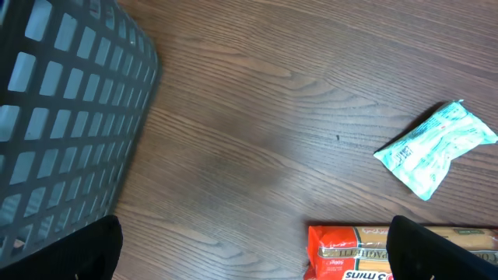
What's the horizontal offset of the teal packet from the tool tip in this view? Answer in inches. 8.8 inches right.
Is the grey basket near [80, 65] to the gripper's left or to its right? Left.
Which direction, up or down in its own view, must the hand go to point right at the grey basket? Up.
